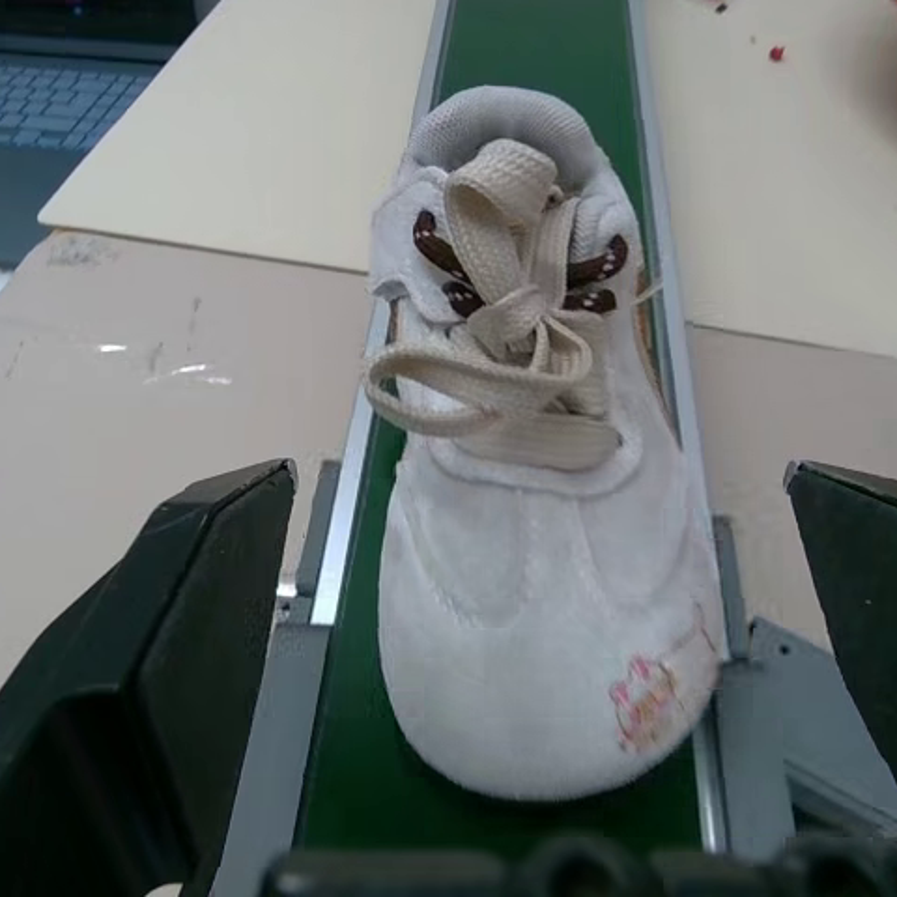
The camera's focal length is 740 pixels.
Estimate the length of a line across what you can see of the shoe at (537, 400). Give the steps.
Actual size ≈ 14.1 cm
Endpoints: (520, 90), (560, 799)
Apparent size = √((560 − 520)² + (799 − 90)²) = 710 px
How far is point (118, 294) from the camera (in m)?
0.311
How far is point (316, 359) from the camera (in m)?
0.295
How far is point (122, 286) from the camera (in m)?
0.314
